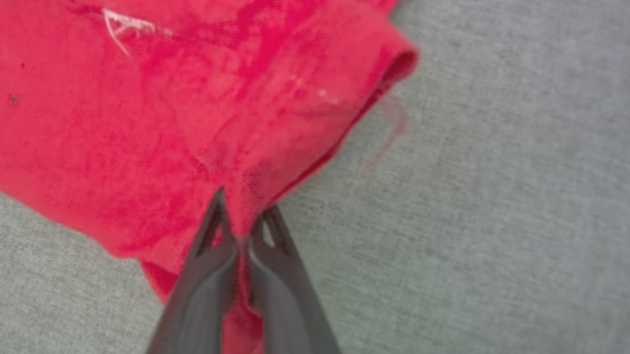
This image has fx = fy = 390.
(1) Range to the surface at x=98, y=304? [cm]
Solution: 12.3 centimeters
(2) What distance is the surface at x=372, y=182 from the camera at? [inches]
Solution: 5.3 inches
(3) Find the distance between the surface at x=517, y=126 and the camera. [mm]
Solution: 140 millimeters
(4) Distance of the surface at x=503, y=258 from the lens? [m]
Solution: 0.137 meters
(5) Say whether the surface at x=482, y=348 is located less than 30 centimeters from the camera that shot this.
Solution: yes
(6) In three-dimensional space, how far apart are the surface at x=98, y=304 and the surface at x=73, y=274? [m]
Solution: 0.014 meters
